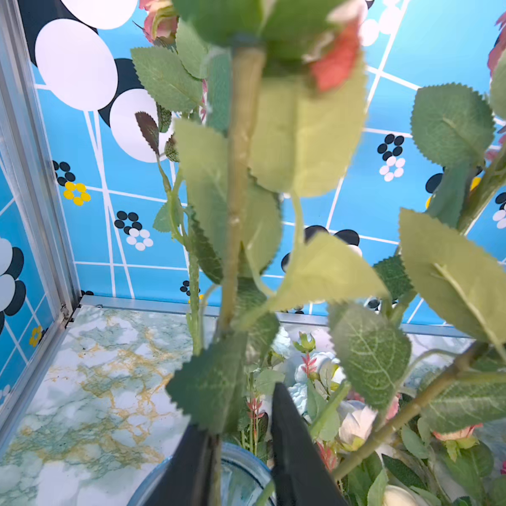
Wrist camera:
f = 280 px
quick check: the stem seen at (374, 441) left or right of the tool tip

right

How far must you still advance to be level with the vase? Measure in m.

0.032

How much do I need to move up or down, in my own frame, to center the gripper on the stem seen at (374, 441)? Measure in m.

0.067 down

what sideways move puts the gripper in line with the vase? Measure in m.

0.003 to the right

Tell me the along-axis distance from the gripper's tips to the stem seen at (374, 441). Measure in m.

0.024

